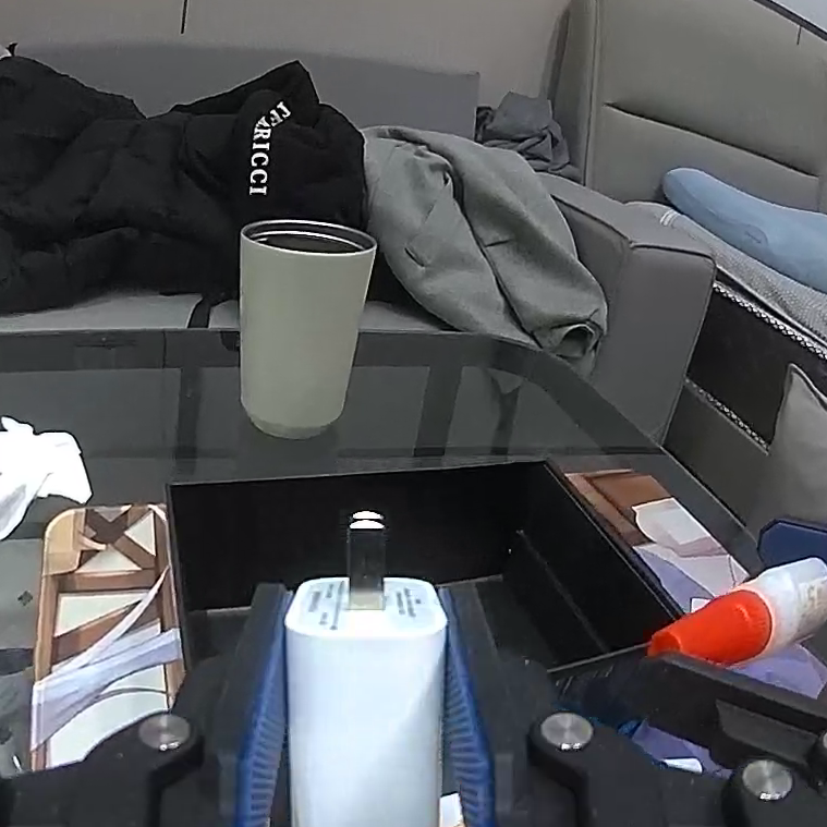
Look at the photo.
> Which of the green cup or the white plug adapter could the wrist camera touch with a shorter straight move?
The white plug adapter.
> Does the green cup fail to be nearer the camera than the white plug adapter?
Yes.
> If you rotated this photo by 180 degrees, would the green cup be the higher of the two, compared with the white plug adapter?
No.
